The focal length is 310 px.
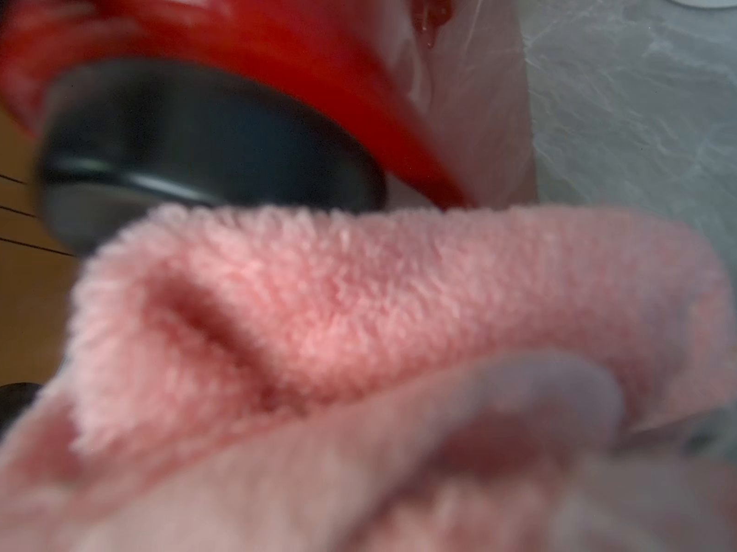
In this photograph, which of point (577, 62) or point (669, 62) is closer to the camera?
point (669, 62)

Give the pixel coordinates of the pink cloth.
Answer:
[374,310]

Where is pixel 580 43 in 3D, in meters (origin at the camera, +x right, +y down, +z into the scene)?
(0.138, -0.142, 0.196)

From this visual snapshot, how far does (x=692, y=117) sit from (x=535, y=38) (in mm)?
109

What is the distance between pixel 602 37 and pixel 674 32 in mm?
35

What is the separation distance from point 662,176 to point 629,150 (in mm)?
21

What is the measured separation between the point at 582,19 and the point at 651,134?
9.4 cm

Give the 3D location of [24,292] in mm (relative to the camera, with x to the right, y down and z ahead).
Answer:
(-476, 21, 440)

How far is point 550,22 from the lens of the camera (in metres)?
0.209

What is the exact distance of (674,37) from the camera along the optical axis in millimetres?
169

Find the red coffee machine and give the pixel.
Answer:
(240, 39)

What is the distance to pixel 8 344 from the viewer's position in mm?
448

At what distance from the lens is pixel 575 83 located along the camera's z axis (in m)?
0.192

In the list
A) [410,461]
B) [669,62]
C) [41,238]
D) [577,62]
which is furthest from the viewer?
[41,238]

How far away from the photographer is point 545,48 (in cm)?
20.7

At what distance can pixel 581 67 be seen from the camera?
0.192 meters

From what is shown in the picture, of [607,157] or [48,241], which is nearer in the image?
[607,157]

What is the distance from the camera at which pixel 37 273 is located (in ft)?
1.453

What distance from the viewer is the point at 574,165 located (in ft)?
0.595
